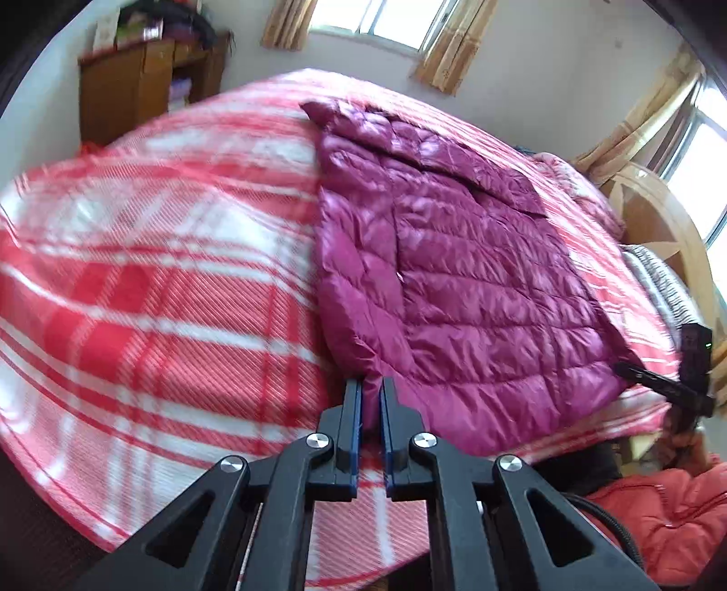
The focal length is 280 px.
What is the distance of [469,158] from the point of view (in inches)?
14.19

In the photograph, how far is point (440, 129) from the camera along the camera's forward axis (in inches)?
27.70

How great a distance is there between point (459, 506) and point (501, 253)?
0.264 meters

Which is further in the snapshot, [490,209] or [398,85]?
[398,85]

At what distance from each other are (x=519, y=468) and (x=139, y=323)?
0.168m

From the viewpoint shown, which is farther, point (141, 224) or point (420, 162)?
point (420, 162)

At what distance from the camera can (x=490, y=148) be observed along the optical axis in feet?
2.808

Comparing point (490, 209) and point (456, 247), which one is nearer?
point (456, 247)

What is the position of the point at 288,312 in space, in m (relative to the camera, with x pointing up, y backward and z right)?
(0.000, -0.144, -0.042)

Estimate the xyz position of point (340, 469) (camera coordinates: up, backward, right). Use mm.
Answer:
(-45, -71, -8)

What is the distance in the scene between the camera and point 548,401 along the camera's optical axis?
0.582ft

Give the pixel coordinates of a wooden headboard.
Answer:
(654,218)

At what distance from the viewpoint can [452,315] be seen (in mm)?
192

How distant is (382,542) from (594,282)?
1.795 ft

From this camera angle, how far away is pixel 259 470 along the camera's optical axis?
6.8cm

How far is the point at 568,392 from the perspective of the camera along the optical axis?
0.187 meters

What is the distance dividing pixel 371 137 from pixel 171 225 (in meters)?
0.250

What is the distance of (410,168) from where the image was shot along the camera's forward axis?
11.53 inches
